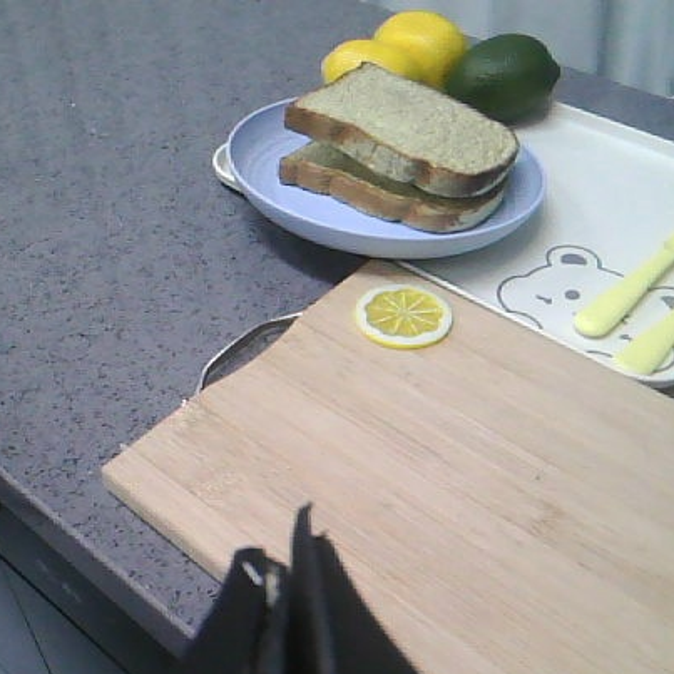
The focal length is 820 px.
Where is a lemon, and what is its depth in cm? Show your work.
Location: (400, 316)
Edge pixels: (355, 316), (452, 316)
Size in the image = 452 − 355 = 97 px
True size ≈ 5.8 cm
Distance from the camera = focal length × true size / size in the image = 820 × 5.8 / 97 = 49.0 cm
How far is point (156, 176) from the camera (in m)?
0.642
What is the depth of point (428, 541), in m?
0.386
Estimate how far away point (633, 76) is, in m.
0.745
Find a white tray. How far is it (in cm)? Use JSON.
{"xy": [622, 184], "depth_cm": 62.2}
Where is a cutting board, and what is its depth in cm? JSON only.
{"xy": [582, 552], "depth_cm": 38.1}
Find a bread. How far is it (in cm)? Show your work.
Location: (418, 137)
Edge pixels: (319, 88), (502, 179)
Size in the image = √((502 − 319)² + (179 − 88)²) = 204 px
True size ≈ 14.1 cm
Distance from the camera = focal length × true size / size in the image = 820 × 14.1 / 204 = 56.7 cm
